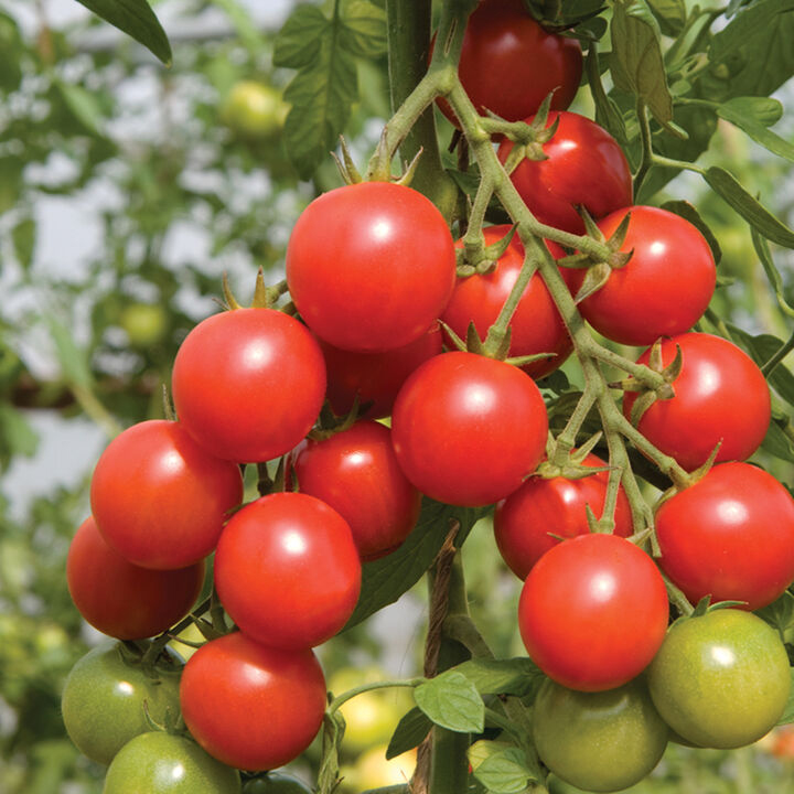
The distance from the red tomato near (371, 266) to the blurred green leaf near (452, 703) is 9.3 cm.
The distance between the lens and the green leaf near (410, 557) is 41.1 cm.
The distance from the camera to the red tomato near (371, 266) is 33.8 cm.
